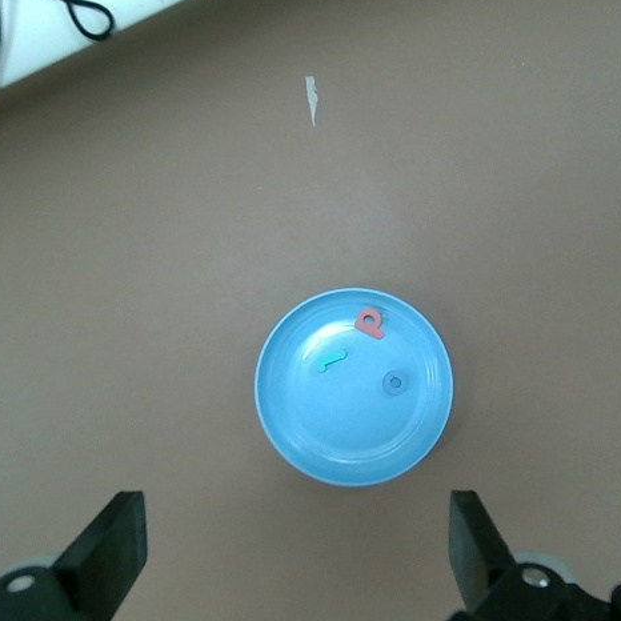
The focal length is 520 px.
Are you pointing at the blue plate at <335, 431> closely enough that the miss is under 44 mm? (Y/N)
N
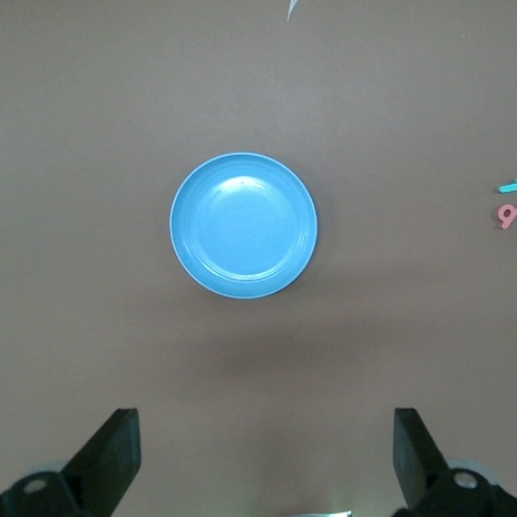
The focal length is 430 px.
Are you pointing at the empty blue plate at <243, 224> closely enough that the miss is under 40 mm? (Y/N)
N
